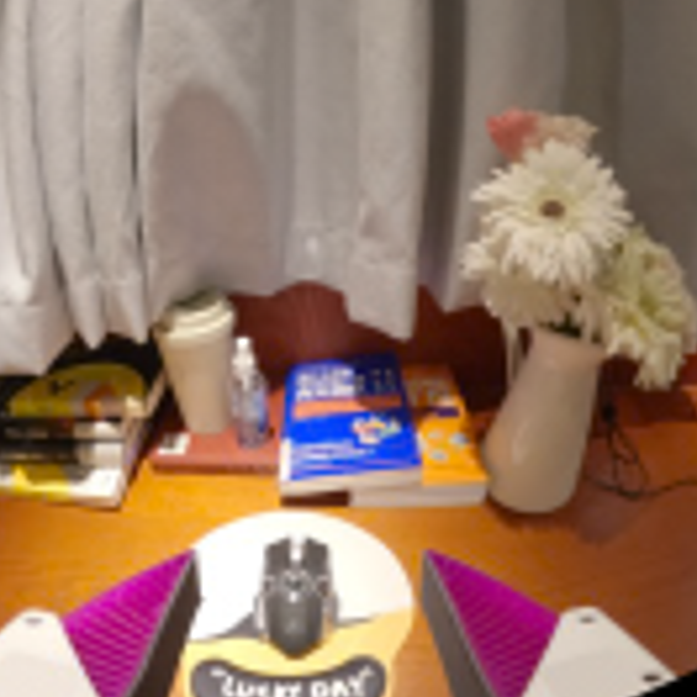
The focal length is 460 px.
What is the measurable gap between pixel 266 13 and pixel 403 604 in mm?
565

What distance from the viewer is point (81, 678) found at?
65mm

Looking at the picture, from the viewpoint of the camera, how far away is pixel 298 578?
357 mm

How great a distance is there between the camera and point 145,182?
1.136ft

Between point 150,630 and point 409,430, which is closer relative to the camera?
point 150,630

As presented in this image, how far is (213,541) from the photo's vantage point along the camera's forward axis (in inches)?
16.80

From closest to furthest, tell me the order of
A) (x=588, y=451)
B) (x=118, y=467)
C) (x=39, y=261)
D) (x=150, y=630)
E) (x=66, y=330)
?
(x=150, y=630)
(x=39, y=261)
(x=66, y=330)
(x=118, y=467)
(x=588, y=451)

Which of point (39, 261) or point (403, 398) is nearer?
point (39, 261)

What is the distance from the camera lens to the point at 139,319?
40.2 cm

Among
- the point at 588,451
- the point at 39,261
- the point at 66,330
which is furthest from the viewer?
the point at 588,451

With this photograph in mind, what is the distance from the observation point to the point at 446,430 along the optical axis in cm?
52.9

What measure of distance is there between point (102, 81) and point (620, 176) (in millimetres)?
586

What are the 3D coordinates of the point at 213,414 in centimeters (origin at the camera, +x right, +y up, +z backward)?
(-15.7, -7.6, -52.0)

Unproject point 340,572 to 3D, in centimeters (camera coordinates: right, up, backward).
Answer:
(-0.4, -21.2, -40.4)

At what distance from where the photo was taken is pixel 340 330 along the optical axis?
61.0cm

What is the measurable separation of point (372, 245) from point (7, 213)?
32.7cm

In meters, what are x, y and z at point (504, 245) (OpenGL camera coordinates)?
(0.112, 0.074, -0.312)

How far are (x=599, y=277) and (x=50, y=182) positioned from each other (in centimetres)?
43.9

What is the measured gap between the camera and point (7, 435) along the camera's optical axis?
0.46m

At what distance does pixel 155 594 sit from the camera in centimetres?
11.1

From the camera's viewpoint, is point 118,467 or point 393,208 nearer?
point 393,208

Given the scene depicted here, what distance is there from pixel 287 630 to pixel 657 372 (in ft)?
1.17

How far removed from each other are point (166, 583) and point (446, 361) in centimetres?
56.6
